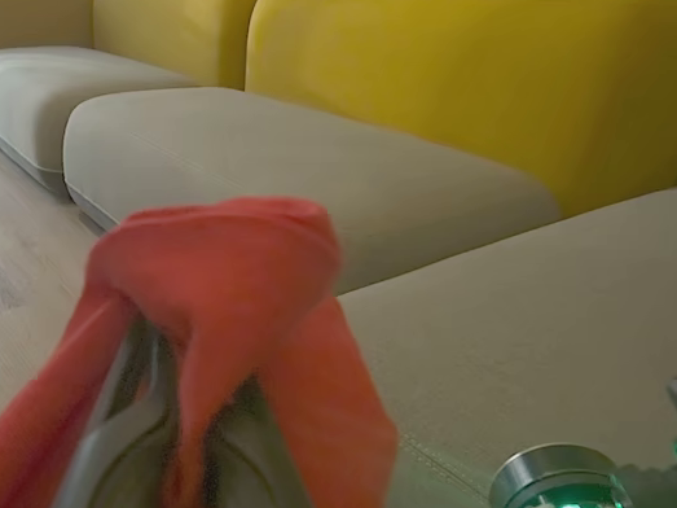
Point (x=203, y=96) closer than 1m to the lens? no
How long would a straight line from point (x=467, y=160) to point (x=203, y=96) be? 0.72m
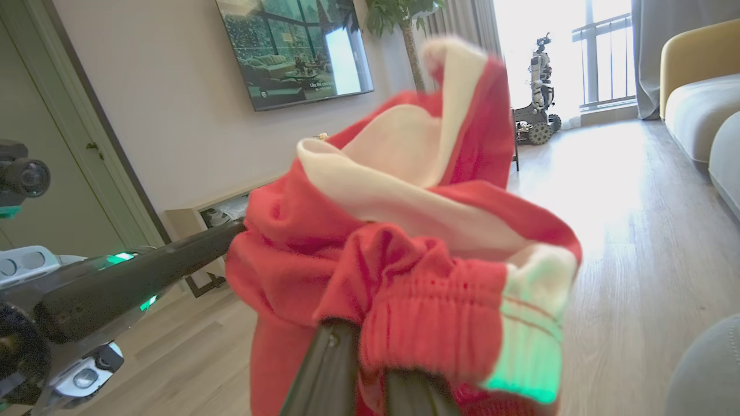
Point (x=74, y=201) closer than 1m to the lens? no
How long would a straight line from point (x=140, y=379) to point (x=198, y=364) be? 0.24m
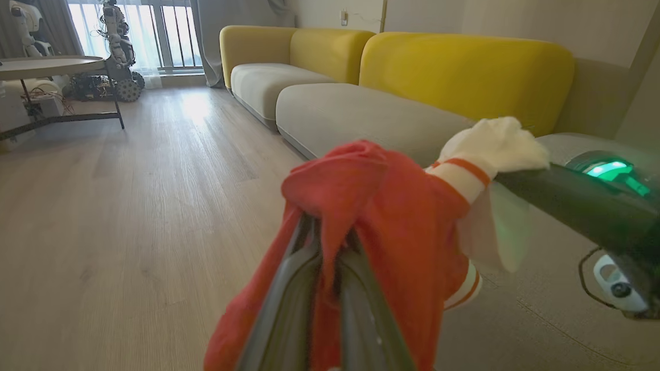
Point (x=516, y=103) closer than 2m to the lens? yes
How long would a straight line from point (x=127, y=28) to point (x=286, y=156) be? 2.31m
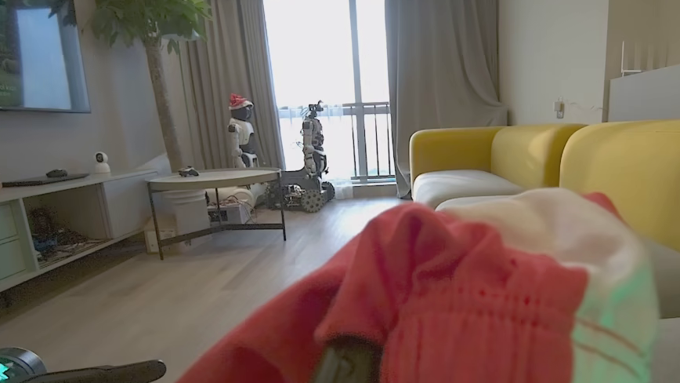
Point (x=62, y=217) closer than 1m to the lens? no
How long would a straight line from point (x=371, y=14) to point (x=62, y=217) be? 3.14m
